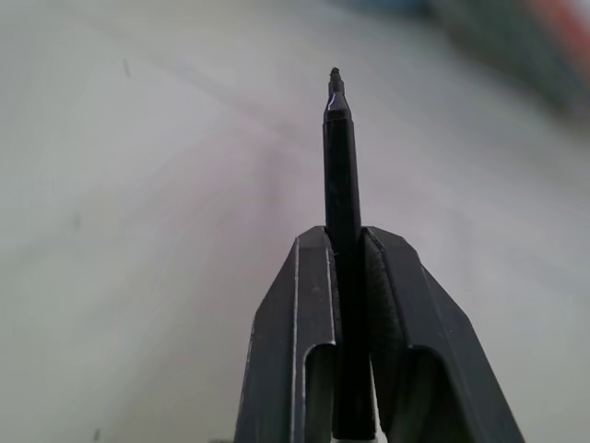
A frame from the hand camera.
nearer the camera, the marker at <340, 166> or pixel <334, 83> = marker at <340, 166>
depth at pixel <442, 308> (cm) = 6.3
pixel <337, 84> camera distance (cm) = 11.7
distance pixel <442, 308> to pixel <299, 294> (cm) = 2.5
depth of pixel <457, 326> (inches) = 2.4
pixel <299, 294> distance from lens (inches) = 2.6
